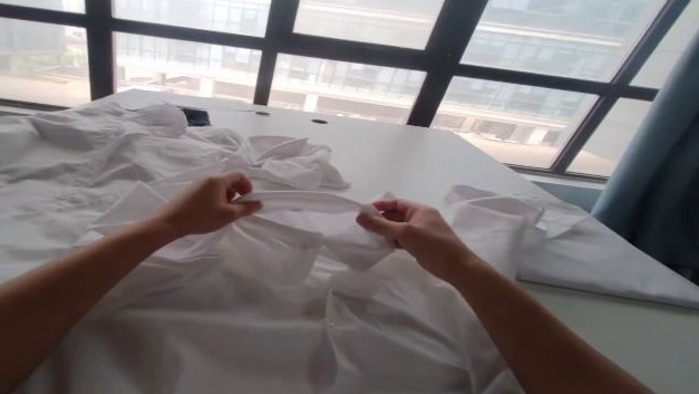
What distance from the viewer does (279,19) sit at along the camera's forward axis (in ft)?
4.622

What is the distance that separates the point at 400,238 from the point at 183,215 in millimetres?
216

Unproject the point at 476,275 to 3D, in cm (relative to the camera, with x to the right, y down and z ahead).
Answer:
(10.4, 8.6, 36.1)

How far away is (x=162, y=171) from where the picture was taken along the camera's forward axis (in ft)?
1.781

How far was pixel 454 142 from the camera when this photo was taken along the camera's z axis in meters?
1.356

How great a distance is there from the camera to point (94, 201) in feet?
1.472

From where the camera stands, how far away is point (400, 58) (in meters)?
1.604

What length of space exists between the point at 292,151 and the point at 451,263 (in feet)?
1.579

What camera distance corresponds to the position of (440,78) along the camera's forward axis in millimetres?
1719

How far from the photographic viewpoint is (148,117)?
72.1 cm

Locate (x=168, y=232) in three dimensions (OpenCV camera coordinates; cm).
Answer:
(-16.4, 4.4, 31.0)

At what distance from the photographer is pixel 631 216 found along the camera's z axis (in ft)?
6.926

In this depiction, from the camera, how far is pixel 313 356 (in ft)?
1.107

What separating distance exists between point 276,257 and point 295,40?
5.001 ft

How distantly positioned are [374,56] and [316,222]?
4.781ft

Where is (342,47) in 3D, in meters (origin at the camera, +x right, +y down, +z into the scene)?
(-0.027, -0.927, 1.571)
